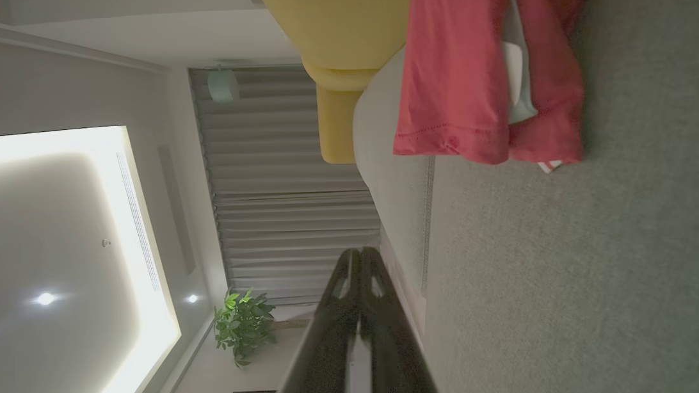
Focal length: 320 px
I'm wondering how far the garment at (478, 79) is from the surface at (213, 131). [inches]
About 153.2in.
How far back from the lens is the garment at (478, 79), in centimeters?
About 15.7cm.
